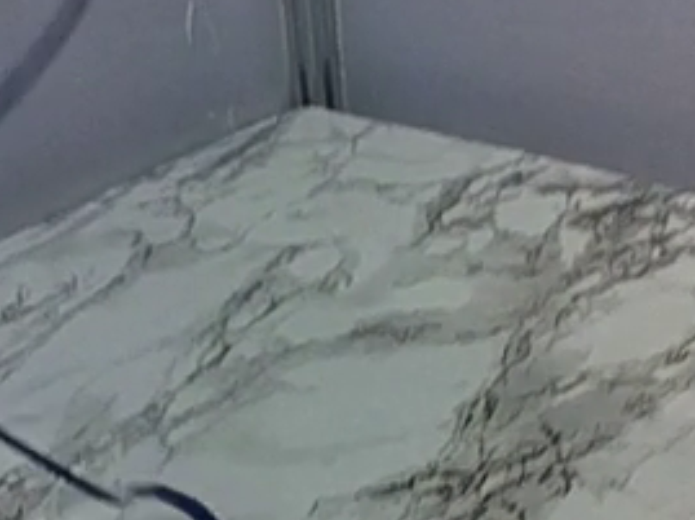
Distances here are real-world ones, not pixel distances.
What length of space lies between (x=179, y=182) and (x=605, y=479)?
14.61 inches

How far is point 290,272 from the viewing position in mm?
447

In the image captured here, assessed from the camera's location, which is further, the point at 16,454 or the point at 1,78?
the point at 1,78

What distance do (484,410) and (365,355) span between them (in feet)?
0.206

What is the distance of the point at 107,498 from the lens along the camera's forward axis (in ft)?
1.015

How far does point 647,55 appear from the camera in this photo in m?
0.526

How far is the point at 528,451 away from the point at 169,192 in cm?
32.9

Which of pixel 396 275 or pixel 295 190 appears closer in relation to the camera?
pixel 396 275

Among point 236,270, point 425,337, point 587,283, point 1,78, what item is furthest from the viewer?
point 1,78

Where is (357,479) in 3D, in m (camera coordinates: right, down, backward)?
(0.003, 0.078, -0.305)

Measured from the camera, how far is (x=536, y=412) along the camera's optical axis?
1.073 feet

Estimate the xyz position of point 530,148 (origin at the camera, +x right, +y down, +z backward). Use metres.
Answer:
(0.132, -0.081, -0.619)

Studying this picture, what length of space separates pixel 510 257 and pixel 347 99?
0.334 metres

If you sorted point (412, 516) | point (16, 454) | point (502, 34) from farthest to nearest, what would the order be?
point (502, 34), point (16, 454), point (412, 516)

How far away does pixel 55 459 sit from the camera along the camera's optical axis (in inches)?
13.02

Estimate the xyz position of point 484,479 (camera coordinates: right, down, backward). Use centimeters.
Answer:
(4.8, 7.7, -29.7)

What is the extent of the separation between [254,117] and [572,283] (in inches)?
14.32

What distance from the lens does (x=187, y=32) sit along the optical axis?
0.630 metres

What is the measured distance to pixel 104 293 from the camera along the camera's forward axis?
44.7 cm

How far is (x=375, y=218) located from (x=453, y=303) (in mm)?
104

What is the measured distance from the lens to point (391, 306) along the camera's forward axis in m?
0.408

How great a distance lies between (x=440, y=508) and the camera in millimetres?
287

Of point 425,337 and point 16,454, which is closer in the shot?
point 16,454
